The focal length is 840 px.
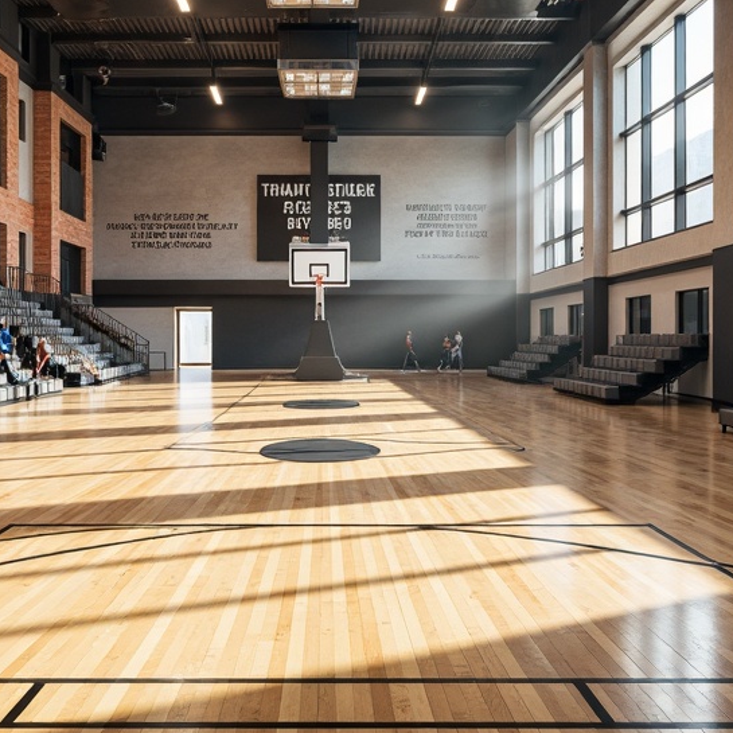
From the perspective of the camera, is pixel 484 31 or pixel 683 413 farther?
pixel 484 31

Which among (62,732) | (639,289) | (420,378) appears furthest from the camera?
(420,378)

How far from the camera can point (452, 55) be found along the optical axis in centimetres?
1964

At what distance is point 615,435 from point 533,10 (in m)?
9.35

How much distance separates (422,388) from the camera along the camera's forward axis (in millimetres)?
16977

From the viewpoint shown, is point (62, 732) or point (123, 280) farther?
point (123, 280)

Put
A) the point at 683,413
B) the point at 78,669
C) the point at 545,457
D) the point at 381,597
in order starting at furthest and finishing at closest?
the point at 683,413
the point at 545,457
the point at 381,597
the point at 78,669

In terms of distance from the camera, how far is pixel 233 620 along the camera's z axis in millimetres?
3407

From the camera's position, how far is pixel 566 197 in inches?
783

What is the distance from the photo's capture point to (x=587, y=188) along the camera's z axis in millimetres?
17602

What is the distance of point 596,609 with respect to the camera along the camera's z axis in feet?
11.9

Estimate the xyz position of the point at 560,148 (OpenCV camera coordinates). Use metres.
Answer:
(4.71, -5.36, 20.52)

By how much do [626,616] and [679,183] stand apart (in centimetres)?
1196

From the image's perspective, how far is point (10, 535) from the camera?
15.5ft

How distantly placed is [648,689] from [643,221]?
1402cm

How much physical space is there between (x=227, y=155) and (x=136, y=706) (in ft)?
71.1

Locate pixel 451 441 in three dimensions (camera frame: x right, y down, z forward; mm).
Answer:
(872, 771, 8903)

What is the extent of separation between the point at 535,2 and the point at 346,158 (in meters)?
9.09

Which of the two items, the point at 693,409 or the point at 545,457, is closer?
the point at 545,457

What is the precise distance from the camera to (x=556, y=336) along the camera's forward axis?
2037cm

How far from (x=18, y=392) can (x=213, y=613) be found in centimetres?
1092

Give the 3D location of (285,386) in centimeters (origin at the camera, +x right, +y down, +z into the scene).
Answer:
(-168, 39, 1729)

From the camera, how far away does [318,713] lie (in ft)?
8.58
